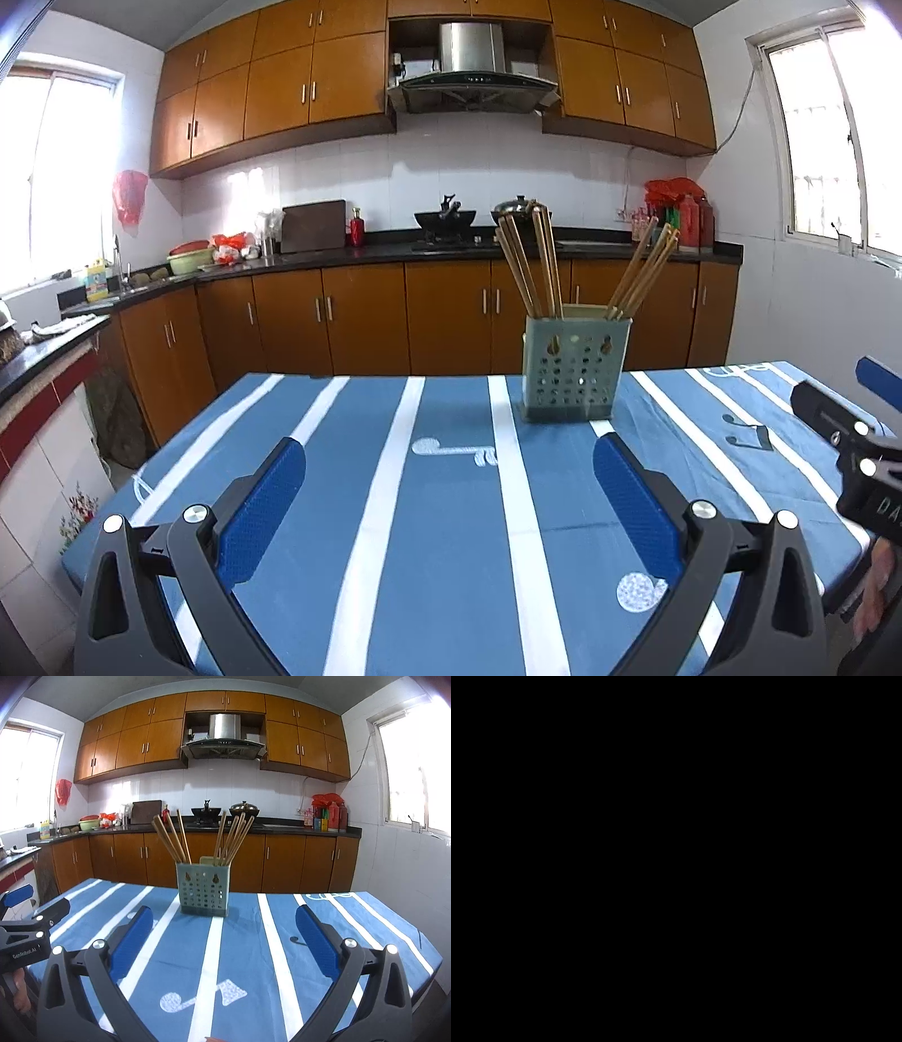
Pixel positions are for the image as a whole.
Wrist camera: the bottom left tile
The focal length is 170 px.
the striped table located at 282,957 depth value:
29 centimeters
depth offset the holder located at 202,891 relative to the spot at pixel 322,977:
20 centimeters
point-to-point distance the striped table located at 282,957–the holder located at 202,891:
24 centimeters
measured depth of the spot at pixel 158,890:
57 centimeters
